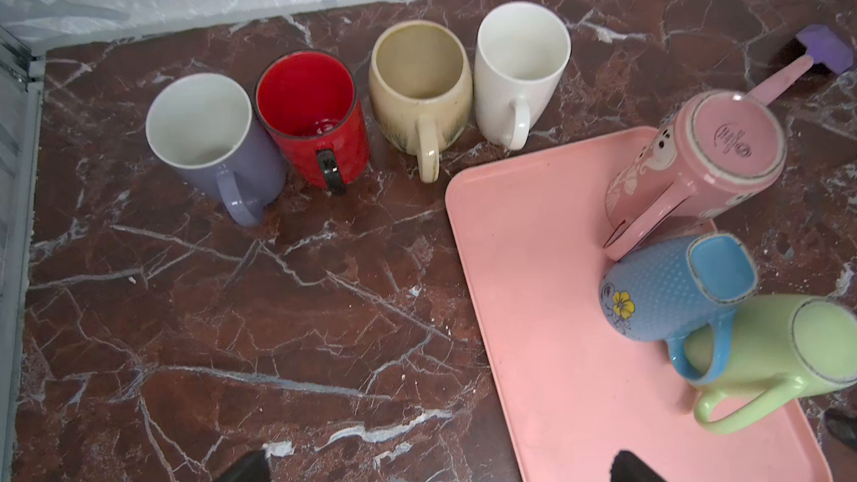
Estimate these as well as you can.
**Question:** Pick the one closer to the gripper's fingertips: the beige mug @ (420, 78) or the pink mug @ (712, 158)?
**Answer:** pink mug

**Question:** Would you say the blue mug @ (679, 286) or the red mug @ (306, 95) is closer to the gripper's fingertips?
**Answer:** blue mug

**Question:** Should the gripper move to the right or to the left in order to line up with the white mug @ (524, 36)?
**Answer:** right

**Question:** In terms of the image's left and right, which way does the lilac mug @ (209, 139) go to reach the pink mug @ (712, 158)?
**Answer:** right

**Question:** Image-space vertical direction needed to move the lilac mug @ (209, 139) onto the blue mug @ (679, 286): up or down?
**Answer:** down

